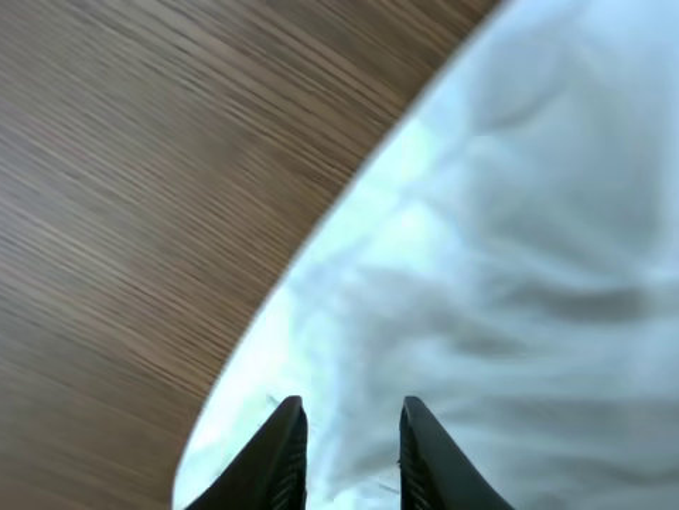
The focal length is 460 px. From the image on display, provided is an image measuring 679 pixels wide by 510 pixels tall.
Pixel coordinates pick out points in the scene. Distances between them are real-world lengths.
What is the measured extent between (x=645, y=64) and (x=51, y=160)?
0.562 feet

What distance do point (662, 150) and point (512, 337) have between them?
0.070 m

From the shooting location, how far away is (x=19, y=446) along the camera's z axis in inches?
7.79

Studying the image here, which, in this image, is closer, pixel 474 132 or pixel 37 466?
pixel 474 132

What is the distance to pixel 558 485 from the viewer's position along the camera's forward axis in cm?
17.7

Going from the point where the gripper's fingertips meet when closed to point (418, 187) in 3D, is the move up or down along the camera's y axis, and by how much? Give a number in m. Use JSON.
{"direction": "up", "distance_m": 0.053}

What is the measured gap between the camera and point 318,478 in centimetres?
18.5

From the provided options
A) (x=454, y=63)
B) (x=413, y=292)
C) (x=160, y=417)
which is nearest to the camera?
(x=454, y=63)

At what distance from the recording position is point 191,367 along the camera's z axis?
176 millimetres

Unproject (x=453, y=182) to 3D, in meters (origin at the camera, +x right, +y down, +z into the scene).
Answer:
(0.033, -0.021, 0.131)

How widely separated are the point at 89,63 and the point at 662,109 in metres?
0.158

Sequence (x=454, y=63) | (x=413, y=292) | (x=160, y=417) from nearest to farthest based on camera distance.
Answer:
(x=454, y=63)
(x=413, y=292)
(x=160, y=417)

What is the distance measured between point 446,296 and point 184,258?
86 millimetres

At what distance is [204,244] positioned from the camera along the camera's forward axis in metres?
0.152

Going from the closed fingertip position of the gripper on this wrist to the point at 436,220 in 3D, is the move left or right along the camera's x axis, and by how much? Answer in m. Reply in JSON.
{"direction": "right", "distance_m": 0.026}

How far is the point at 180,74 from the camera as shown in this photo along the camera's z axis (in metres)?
0.128

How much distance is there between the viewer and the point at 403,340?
153mm

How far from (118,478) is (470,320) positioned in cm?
17.1

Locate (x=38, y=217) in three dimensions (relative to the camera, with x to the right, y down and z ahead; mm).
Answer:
(-96, -12, 150)

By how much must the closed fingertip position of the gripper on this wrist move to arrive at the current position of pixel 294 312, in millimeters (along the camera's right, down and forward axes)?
(-18, -14, 62)

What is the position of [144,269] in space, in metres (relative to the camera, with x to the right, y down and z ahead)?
(-0.065, 0.005, 0.157)

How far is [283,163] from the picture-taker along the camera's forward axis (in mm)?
138

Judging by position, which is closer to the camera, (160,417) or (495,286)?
(495,286)

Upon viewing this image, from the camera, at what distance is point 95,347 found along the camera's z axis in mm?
173

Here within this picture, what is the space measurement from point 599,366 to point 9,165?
0.654 feet

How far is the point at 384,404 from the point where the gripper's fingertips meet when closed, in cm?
7.6

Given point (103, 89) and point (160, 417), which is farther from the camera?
point (160, 417)
